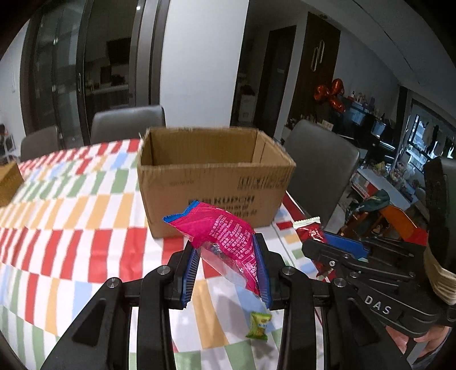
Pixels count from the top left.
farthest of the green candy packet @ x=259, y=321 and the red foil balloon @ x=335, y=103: red foil balloon
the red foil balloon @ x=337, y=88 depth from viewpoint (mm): 1890
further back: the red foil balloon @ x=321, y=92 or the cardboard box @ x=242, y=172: red foil balloon
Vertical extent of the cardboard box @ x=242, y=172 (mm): 148
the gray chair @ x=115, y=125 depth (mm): 629
